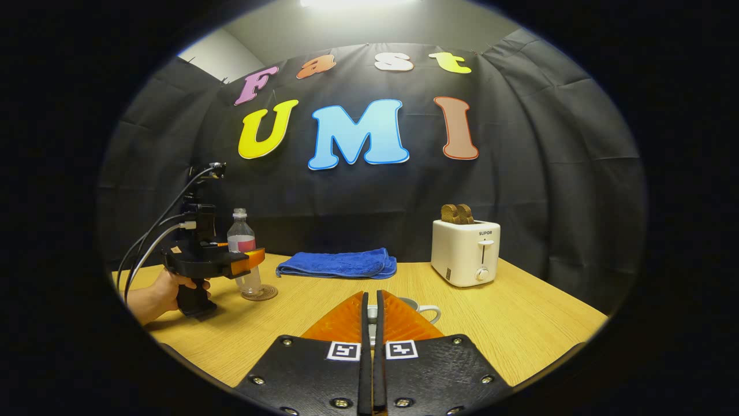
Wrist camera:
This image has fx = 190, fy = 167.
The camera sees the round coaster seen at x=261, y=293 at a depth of 32.8 cm.
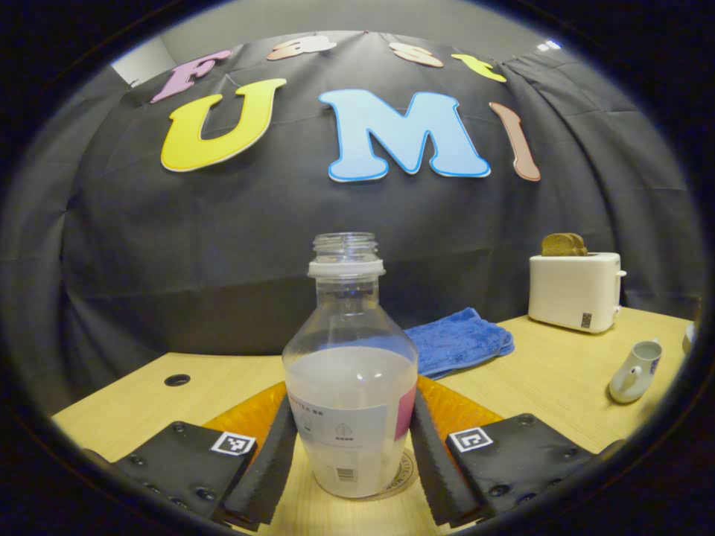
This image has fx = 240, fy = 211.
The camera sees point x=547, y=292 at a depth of 41.1 cm.
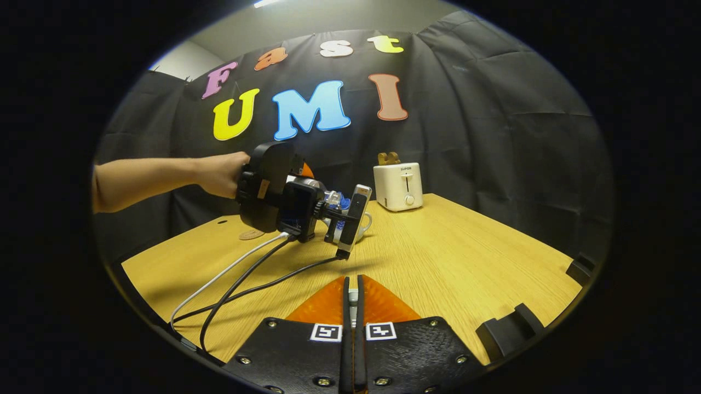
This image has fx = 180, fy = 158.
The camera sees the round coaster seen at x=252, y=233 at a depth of 48.8 cm.
